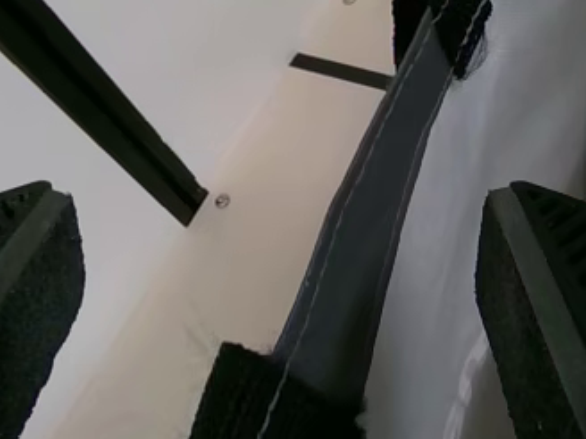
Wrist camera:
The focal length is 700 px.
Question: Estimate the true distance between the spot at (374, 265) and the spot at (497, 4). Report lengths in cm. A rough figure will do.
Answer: 9

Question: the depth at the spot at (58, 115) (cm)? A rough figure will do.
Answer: 50

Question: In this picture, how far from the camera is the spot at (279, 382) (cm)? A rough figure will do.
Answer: 14

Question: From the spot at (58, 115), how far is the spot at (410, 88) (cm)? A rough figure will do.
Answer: 39

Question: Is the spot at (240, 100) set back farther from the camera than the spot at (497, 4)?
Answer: Yes

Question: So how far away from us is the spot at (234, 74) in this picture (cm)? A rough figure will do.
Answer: 64

